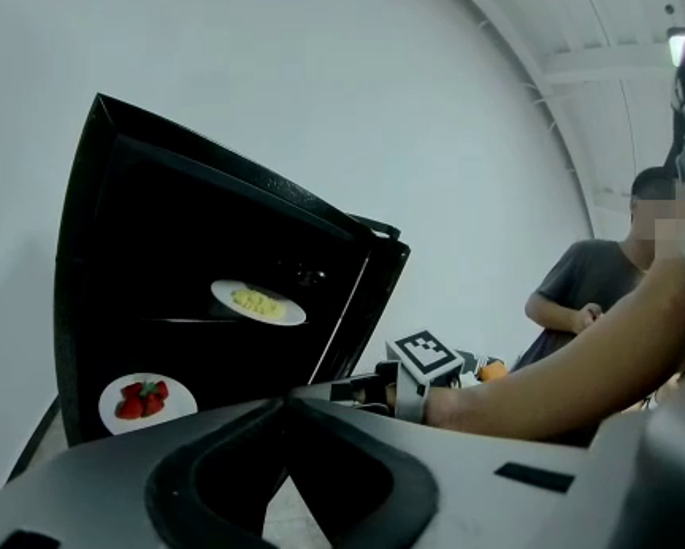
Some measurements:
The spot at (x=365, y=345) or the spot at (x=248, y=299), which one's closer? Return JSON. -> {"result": "spot at (x=248, y=299)"}
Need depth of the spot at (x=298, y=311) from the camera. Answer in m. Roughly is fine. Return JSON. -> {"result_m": 0.38}
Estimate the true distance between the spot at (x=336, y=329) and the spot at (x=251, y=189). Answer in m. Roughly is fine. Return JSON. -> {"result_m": 0.29}
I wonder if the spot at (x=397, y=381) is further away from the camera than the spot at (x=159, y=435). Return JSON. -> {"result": true}
